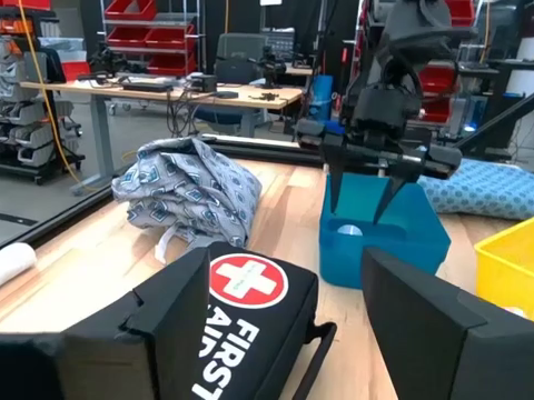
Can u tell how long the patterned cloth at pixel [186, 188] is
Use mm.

Probably 166 millimeters.

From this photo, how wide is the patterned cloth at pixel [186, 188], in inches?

Looks like 4 inches.

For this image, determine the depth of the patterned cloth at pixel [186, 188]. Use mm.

The camera is 432 millimeters from the patterned cloth at pixel [186, 188].

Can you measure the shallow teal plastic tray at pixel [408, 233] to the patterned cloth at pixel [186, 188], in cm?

Estimated: 30 centimeters.

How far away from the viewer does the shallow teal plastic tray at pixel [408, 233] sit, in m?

0.48 meters.

